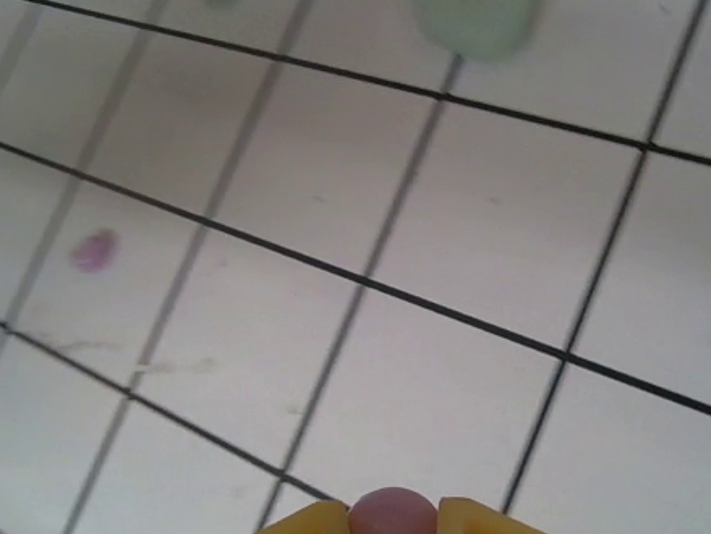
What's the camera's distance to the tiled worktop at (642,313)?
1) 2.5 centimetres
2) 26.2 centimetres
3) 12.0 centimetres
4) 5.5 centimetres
2
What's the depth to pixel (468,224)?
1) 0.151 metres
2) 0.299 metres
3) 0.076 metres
2
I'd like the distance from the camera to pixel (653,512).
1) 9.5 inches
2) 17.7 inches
1
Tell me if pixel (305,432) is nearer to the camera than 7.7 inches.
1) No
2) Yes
1
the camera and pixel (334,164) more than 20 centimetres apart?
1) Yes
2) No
1
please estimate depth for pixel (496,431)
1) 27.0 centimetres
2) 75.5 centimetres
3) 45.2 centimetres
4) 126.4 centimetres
1
